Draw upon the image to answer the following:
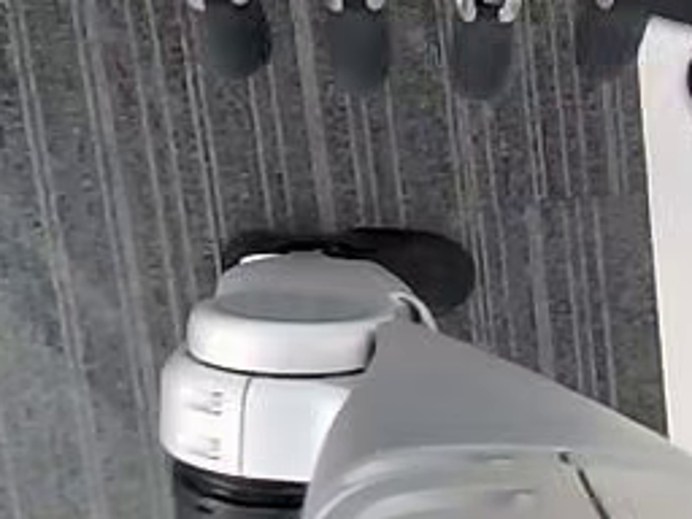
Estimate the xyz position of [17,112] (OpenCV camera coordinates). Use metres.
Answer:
(-0.229, -0.104, 0.653)

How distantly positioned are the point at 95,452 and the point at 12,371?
3.32 inches

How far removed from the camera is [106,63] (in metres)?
0.651

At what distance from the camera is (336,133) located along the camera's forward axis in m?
0.659

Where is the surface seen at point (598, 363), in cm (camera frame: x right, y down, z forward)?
(21.0, 8.7, 68.0)

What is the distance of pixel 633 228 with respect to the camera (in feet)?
2.216

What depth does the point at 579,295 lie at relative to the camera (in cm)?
67.6

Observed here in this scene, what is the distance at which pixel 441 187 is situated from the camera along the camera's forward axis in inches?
26.20

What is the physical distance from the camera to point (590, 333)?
0.678 meters

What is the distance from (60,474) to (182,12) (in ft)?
1.165

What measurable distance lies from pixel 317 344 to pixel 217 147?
1.216 ft

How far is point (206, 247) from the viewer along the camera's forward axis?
0.662 m

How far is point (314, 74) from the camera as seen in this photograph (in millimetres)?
656

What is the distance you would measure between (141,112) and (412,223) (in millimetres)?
213

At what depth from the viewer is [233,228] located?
66.2cm

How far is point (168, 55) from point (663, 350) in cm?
46.4

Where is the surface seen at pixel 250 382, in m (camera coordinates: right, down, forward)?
(-0.034, 0.045, 0.316)
